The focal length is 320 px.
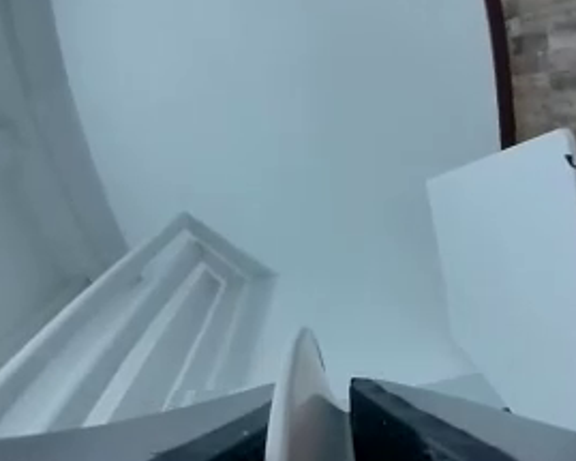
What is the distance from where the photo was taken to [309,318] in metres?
1.57

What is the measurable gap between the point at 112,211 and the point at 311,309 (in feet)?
4.79

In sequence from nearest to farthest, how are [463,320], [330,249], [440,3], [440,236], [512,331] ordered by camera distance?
1. [512,331]
2. [463,320]
3. [440,236]
4. [440,3]
5. [330,249]

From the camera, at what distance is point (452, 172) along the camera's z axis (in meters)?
0.79

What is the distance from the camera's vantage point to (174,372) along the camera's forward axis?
144.4 cm

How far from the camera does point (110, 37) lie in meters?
1.64

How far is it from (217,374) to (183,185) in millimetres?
1108

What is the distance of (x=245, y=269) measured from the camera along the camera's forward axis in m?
2.10

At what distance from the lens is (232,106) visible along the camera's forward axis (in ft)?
5.65

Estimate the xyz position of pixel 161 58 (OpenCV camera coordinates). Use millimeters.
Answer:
(-724, -949, 1662)

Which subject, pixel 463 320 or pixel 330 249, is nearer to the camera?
pixel 463 320

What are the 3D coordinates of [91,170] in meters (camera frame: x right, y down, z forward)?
(-1.388, -0.414, 2.122)

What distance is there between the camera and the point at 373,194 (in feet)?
5.94

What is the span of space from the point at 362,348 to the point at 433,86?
4.552 ft

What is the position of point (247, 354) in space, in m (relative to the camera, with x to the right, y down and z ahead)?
(-0.196, 0.575, 1.456)

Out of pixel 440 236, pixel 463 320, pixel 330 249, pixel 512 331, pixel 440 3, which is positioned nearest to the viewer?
pixel 512 331

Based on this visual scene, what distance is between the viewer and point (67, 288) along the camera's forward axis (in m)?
2.35

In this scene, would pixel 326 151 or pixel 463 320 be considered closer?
pixel 463 320

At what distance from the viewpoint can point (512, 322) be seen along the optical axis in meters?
0.57

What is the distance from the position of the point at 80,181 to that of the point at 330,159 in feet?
5.84

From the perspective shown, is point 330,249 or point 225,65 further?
point 330,249

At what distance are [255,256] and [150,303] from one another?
737 mm

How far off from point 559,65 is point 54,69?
294.7 cm
